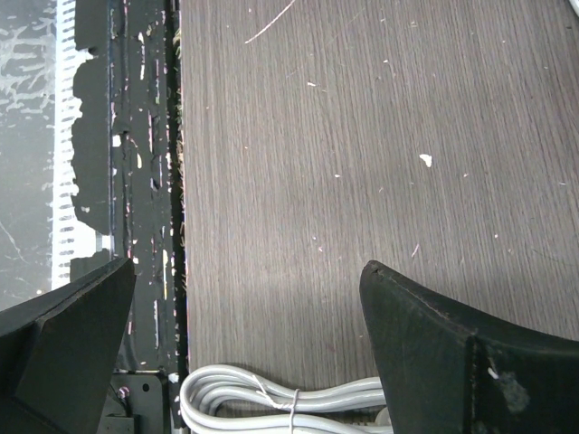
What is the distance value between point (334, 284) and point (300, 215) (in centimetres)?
5.7

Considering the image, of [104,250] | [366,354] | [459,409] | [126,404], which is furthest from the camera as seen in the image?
[104,250]

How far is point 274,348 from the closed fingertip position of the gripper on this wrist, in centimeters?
16.0

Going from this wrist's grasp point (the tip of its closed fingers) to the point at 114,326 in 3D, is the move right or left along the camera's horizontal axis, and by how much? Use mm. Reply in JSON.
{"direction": "left", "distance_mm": 41}

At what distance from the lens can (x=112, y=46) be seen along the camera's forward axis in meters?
0.366

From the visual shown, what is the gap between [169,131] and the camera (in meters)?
0.339

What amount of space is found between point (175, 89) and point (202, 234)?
141mm

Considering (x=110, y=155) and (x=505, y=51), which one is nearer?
(x=505, y=51)

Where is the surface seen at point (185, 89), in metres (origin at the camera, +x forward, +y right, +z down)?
(0.341, -0.093, -0.113)

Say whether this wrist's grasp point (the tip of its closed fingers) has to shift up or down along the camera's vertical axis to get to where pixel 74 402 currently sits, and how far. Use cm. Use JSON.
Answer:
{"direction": "down", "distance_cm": 2.9}

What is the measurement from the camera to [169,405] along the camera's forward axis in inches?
11.69

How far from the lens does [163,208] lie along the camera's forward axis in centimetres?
32.7

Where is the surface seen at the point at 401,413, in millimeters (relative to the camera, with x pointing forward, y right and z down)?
(111, 31, 55)

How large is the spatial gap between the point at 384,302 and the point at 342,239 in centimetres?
16.6

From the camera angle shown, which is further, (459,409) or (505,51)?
(505,51)

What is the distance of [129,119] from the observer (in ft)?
1.142

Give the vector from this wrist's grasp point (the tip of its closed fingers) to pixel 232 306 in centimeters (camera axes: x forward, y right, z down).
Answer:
(15.2, -2.6, 4.9)

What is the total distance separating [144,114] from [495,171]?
285mm

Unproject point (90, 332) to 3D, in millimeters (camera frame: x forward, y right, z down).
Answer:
(106, -57, 33)

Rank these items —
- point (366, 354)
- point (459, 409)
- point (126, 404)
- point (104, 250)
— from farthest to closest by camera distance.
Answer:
point (104, 250)
point (126, 404)
point (366, 354)
point (459, 409)

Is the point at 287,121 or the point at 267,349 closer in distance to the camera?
the point at 267,349

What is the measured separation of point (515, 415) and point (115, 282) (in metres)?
0.112

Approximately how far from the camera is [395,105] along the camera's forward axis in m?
0.297

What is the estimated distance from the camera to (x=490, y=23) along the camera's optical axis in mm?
291

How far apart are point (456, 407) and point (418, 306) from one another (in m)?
0.025

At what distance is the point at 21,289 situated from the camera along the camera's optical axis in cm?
34.2

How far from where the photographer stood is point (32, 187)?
1.175ft
